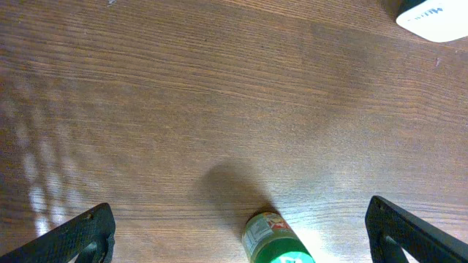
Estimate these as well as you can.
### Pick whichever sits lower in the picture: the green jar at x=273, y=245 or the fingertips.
The green jar at x=273, y=245

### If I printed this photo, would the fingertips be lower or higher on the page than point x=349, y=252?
Higher

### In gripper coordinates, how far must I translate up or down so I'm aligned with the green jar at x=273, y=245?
Down 6.0 in

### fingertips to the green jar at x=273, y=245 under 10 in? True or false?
True

